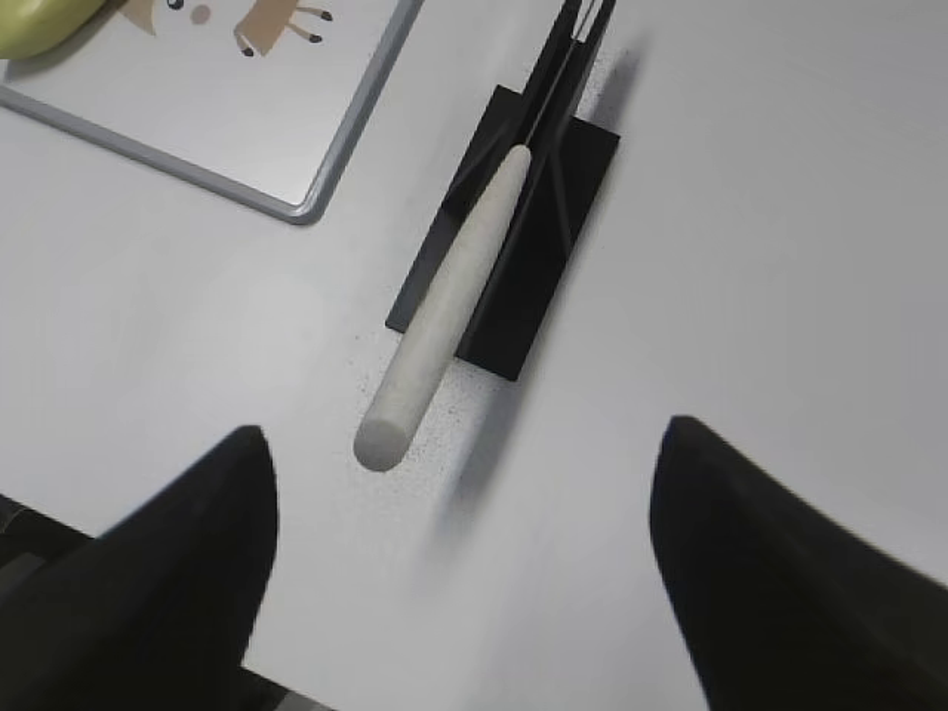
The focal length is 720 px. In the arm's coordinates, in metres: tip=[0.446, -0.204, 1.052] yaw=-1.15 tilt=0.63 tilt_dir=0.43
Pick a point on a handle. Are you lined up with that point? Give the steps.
Handle: at (446, 311)
Going straight down, the gripper lands at: (465, 480)
Gap right in the image ≈ -0.006 m
Gap up in the image ≈ 0.057 m
Image right, in the arm's axes = (cos(yaw), sin(yaw)) = (cos(-1.15), sin(-1.15)) = (0.408, -0.913)
Image up, in the arm's axes = (-sin(yaw), cos(yaw)) = (0.913, 0.408)
Move = gap right × image right + gap up × image up = -0.006 × (0.408, -0.913) + 0.057 × (0.913, 0.408) = (0.050, 0.029) m
Goal = tip + move = (0.446, -0.204) + (0.050, 0.029) = (0.496, -0.175) m
Length of the move = √(0.050² + 0.029²) = 0.058 m
Lined up (within 0.02 m)? 0.058 ≥ 0.02, so no
